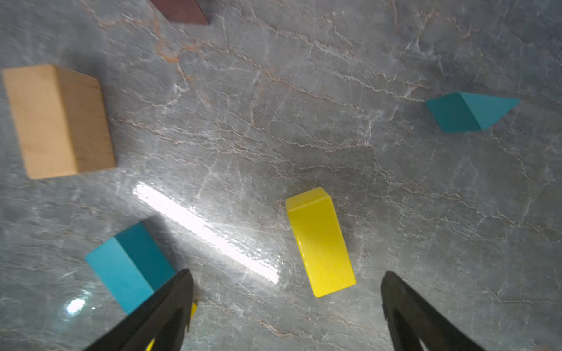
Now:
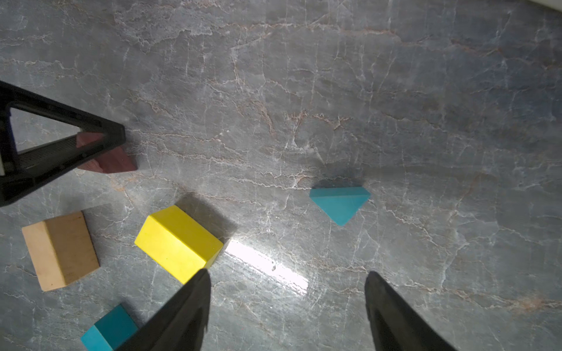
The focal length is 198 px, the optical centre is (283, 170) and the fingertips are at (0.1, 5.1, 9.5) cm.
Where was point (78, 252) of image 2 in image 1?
[93, 134]
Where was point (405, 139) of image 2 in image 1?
[526, 65]
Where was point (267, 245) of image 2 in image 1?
[361, 161]
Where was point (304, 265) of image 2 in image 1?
[398, 188]
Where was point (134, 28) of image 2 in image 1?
out of view
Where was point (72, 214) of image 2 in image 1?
[88, 79]
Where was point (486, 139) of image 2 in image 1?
out of view
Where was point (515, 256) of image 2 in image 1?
out of view
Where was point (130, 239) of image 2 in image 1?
[174, 133]
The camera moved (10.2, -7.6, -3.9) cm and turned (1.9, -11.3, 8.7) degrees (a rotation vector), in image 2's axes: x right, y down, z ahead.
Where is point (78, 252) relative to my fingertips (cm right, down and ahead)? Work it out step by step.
Same point in image 1: (93, 134)
Lens distortion: small, but non-square pixels can throw off triangulation
Depth ≈ 19.4 cm
Right of the camera ≈ -20.2 cm
Down from the camera ≈ 7.5 cm
Offset = (right, down, depth) - fingertips = (-20.2, 7.5, 19.4) - (0.1, 5.1, 9.5) = (-20.3, 2.4, 9.9) cm
Between the fingers? no
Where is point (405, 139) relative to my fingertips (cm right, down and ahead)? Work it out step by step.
Same point in image 1: (526, 65)
Lens distortion: small
With the camera's turn undone = (526, 65) rotated by (-1.9, 11.3, -8.7) degrees = (620, -9)
Disparity in x = 620 - 405 = 215 px
Pixels from centre = 620 - 283 = 337 px
Depth = (focal length · move right - pixels from centre · move ahead) / disparity = (198 · 10.2 - 337 · (-3.9)) / 215 = (2019.6 - (-1314.3)) / 215 = 3333.9 / 215 = 15.5 cm
Right of the camera = (x - centre x) · depth / focal length = (405 - 283) · 15.5 / 198 = 9.6 cm
Down from the camera = (y - centre y) · depth / focal length = (139 - 170) · 15.5 / 198 = -2.4 cm
Offset = (right, down, depth) - fingertips = (9.6, -2.4, 15.5) - (0.1, 5.1, 9.5) = (9.5, -7.5, 6.0) cm
Between the fingers? no
